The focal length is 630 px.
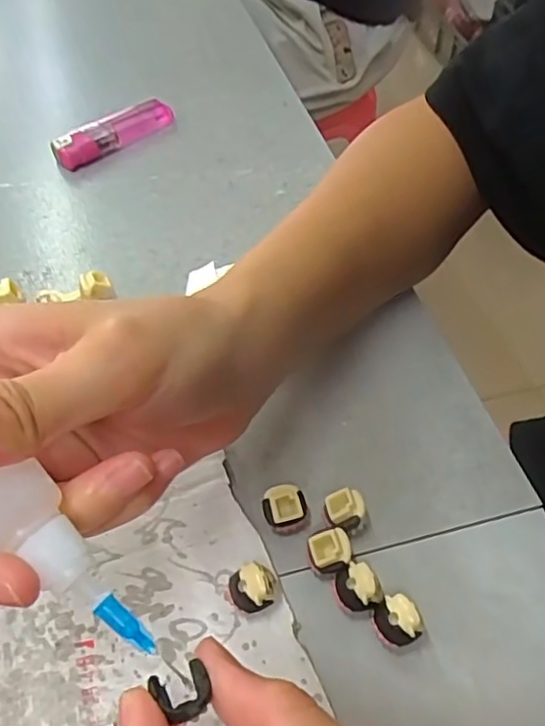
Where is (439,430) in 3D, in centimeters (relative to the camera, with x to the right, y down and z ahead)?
(7.2, 2.9, 26.8)

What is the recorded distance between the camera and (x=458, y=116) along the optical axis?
0.312 m

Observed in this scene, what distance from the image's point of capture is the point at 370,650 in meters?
0.206

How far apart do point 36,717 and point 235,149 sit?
329 mm

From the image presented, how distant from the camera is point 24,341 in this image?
178 millimetres

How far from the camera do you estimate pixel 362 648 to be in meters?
0.207

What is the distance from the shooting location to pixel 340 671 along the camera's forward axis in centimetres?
20.1

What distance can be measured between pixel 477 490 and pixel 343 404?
0.219 feet

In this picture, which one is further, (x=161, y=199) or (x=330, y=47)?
(x=330, y=47)

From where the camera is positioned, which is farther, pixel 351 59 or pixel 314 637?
pixel 351 59

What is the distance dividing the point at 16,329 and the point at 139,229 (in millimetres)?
185

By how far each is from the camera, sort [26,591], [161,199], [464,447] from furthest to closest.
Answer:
1. [161,199]
2. [464,447]
3. [26,591]

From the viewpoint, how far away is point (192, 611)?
0.213 metres

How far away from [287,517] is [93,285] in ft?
0.499

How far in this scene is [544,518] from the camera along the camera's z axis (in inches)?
9.49

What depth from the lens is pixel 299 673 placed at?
0.200 meters

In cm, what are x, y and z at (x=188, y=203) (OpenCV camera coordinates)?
(-4.8, -9.2, 37.2)

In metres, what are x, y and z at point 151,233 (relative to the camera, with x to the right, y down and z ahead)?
(-0.066, -0.070, 0.350)

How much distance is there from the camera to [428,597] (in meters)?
0.219

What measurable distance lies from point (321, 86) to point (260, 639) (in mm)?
882

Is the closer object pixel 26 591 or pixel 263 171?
pixel 26 591

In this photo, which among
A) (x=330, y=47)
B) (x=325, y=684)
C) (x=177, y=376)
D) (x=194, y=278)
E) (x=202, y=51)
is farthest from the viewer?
(x=330, y=47)
